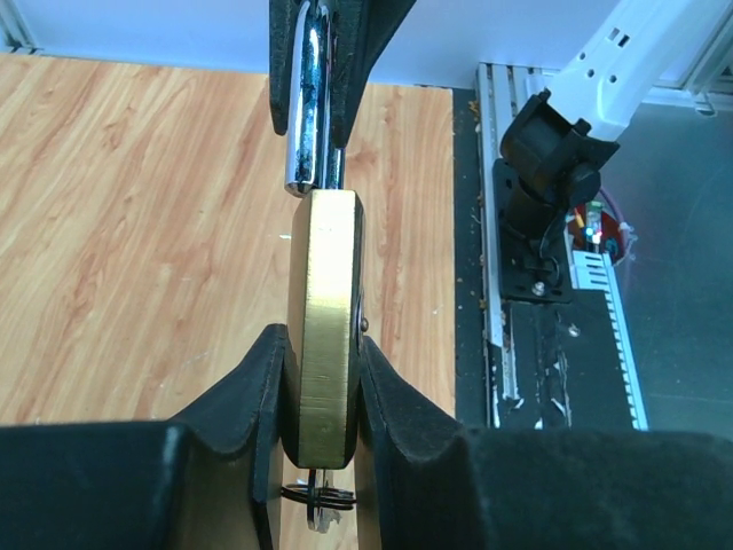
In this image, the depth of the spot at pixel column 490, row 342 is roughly 47.5 cm.
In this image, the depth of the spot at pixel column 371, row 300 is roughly 48.8 cm.
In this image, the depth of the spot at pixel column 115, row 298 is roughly 46.9 cm.
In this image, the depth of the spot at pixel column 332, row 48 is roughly 11.5 cm.
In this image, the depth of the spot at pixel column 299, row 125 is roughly 11.2 cm.
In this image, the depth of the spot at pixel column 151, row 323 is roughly 45.6 cm.
